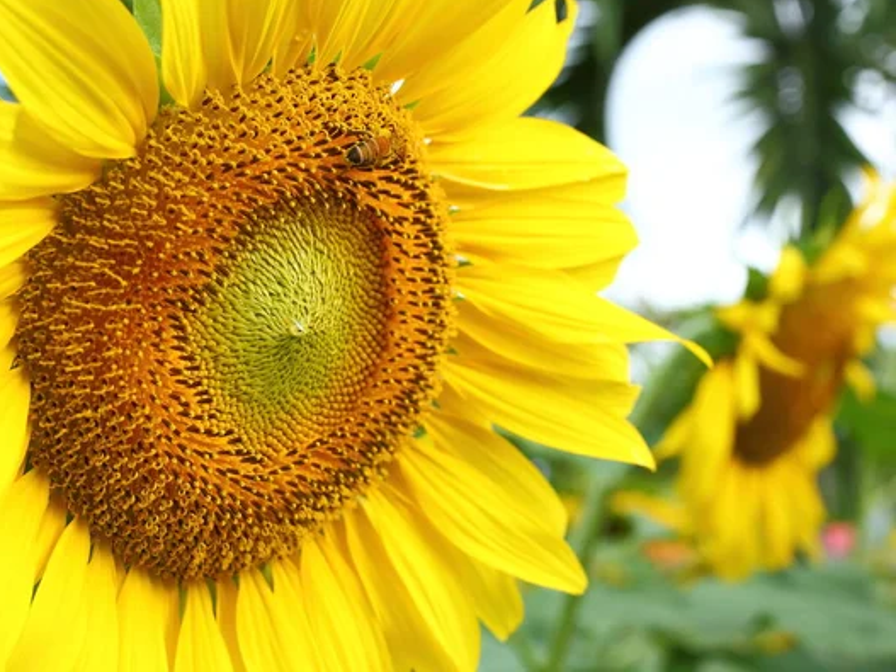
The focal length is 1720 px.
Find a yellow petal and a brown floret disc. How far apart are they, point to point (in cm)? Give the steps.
Yellow petal: at (560, 307), depth ≈ 52.3 cm
Brown floret disc: at (237, 324), depth ≈ 49.0 cm
Difference in the image plane ≈ 9.6 cm
Depth difference = 52.3 - 49.0 = 3.3 cm
Total distance = √(difference in the image plane² + depth difference²) = √(9.6² + 3.3²) = 10.2 cm
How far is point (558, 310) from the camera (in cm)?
52.2
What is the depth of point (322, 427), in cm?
52.0
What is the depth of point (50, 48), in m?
0.44
